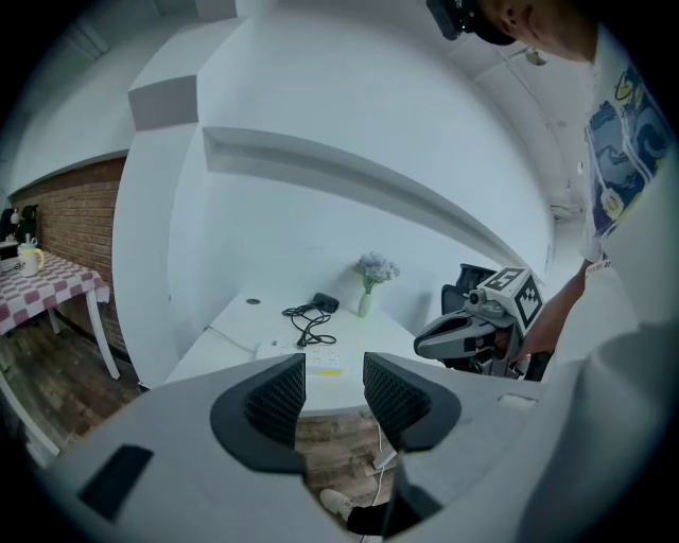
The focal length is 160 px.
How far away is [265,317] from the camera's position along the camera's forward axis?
0.586 meters

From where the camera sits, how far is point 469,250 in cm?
115.7

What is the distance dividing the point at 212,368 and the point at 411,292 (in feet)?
3.587

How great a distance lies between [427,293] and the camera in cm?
108.1

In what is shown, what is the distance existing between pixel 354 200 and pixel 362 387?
2.719 ft

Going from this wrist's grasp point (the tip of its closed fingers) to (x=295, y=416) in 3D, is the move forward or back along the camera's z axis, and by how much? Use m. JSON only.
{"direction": "back", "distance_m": 0.023}

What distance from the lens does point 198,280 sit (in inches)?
26.71

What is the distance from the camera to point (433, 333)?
0.222m

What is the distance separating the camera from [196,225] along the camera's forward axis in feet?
2.064

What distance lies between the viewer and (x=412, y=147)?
695mm

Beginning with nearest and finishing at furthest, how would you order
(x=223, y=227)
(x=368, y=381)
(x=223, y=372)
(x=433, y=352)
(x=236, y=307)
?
(x=223, y=372) → (x=368, y=381) → (x=433, y=352) → (x=236, y=307) → (x=223, y=227)

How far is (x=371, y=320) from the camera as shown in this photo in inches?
30.64

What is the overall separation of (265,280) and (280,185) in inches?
19.17

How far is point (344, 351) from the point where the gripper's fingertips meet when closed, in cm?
43.2

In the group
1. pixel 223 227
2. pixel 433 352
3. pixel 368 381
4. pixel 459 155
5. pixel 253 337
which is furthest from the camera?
pixel 459 155

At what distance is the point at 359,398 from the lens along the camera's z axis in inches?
12.22

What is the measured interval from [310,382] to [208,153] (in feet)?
3.410

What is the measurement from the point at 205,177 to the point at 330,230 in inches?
27.93

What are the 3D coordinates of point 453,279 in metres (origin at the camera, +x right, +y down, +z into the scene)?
(0.934, 0.070, 1.147)

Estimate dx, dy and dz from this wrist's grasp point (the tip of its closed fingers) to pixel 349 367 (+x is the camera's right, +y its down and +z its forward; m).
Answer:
(0.022, 0.221, 0.304)

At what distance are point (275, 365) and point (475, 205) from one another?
1.399 m

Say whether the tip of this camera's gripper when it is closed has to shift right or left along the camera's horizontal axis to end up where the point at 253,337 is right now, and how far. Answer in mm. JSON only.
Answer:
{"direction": "left", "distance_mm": 277}

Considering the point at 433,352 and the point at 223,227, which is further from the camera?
the point at 223,227

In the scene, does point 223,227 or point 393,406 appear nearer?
point 393,406

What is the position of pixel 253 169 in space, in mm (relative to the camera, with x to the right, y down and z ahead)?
(-427, -506, 661)

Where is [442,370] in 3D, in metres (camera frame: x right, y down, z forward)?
(0.056, 0.054, 0.069)

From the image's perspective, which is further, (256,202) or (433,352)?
(256,202)
